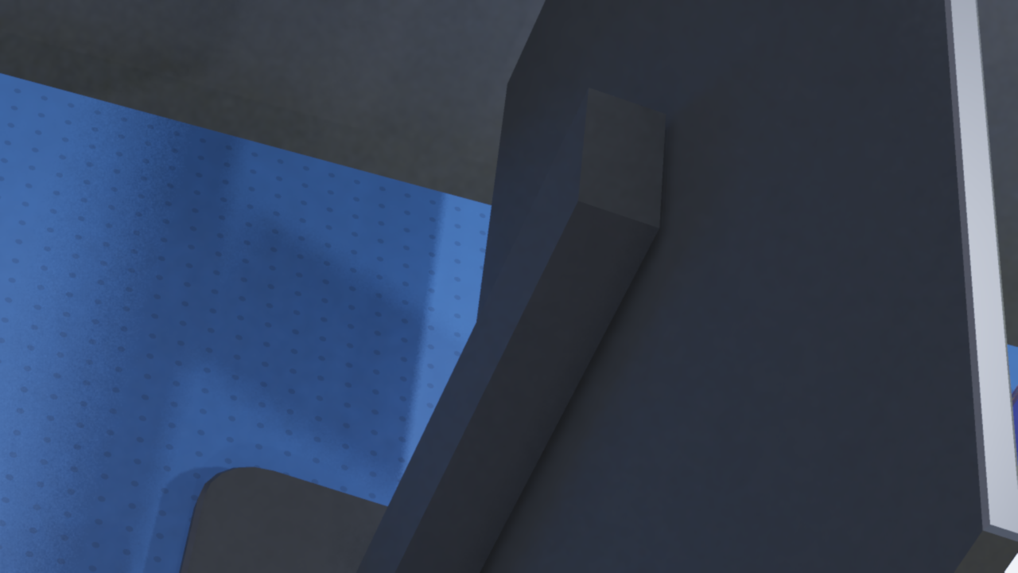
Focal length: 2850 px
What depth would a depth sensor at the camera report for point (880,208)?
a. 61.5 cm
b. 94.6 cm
a
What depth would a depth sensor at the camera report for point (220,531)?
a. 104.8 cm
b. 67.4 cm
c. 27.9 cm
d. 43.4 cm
a
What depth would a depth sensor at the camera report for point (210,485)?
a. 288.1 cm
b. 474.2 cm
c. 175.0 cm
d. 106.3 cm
d
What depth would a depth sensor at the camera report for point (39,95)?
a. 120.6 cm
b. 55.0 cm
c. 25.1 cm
a
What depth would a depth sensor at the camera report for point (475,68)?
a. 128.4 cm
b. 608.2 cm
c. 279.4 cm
a
